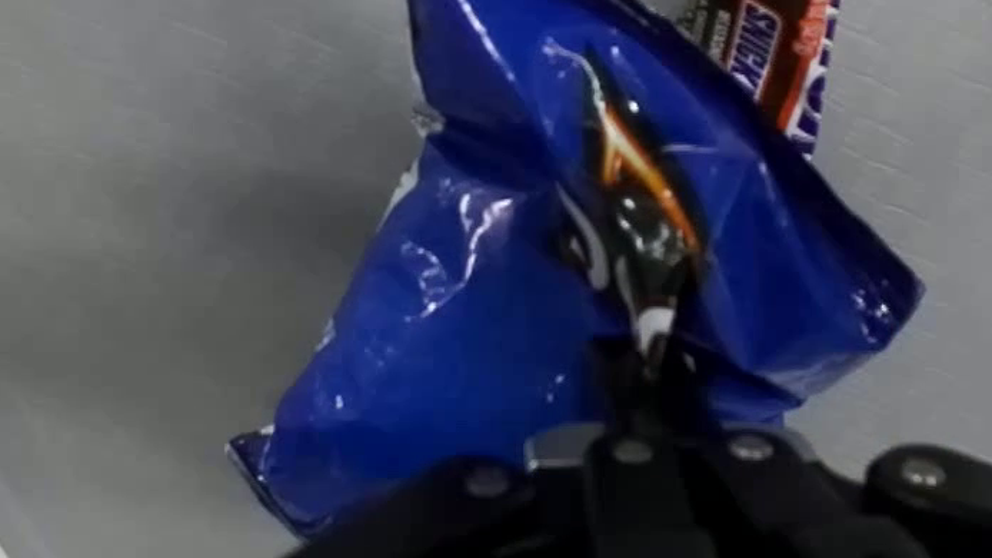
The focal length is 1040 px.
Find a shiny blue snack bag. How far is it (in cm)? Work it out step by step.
Pixel: (613, 211)
Edge pixels: (392, 206), (884, 345)
Apparent size = sqrt((884 - 392)^2 + (345 - 206)^2) = 511 px
Physical size ≈ 7.4 cm
Depth = focal length * physical size / apparent size = 1040 * 7.4 / 511 = 15.1 cm
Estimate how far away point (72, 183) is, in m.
0.260
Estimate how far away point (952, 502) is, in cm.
11.4
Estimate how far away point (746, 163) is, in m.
0.145
